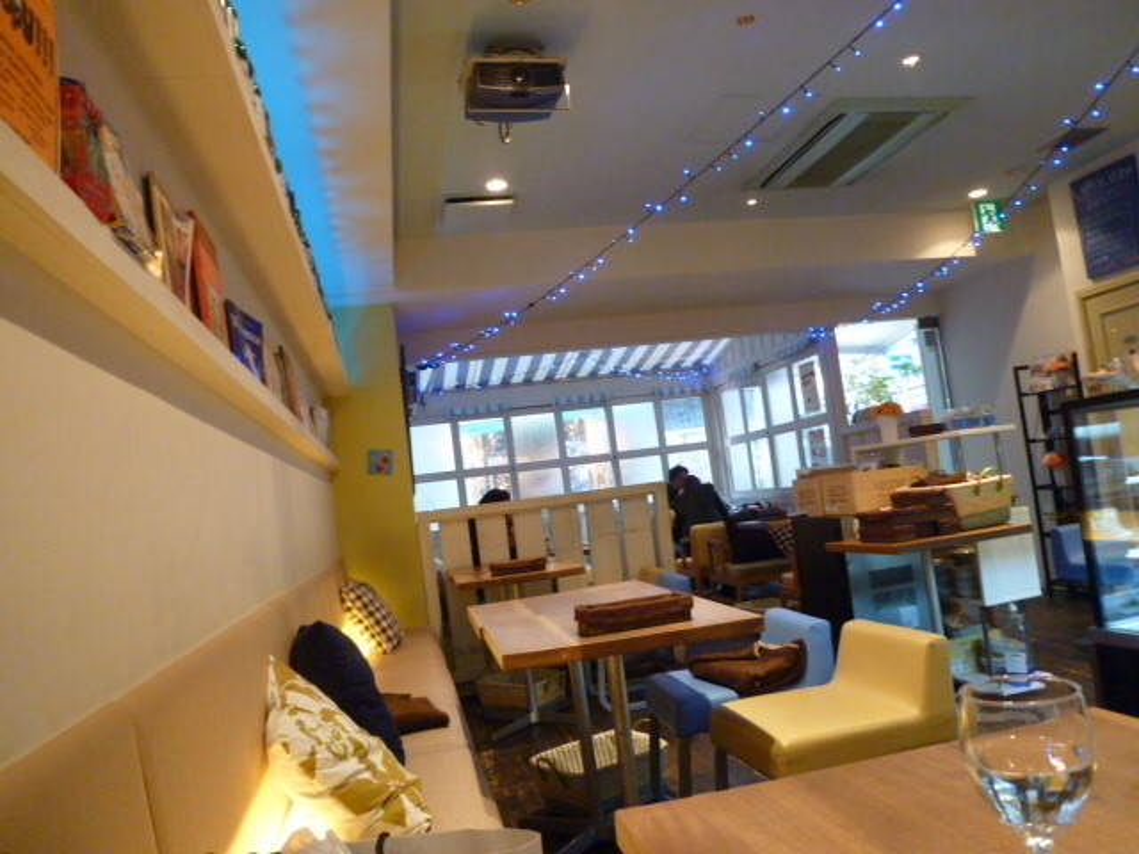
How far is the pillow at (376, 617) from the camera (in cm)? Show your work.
Edges: (343, 584), (394, 651)
True span ≈ 39.7 cm
Apparent span = √((394 − 343)² + (651 − 584)²) = 84 px
Focal length ≈ 820 px
Depth = focal length × true span ÷ apparent span = 820 × 39.7 ÷ 84 = 387.5 cm
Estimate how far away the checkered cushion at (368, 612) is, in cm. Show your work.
Edges: (342, 585), (394, 650)
True span ≈ 39.4 cm
Apparent span = √((394 − 342)² + (650 − 585)²) = 83 px
Depth = focal length × true span ÷ apparent span = 820 × 39.4 ÷ 83 = 389.3 cm
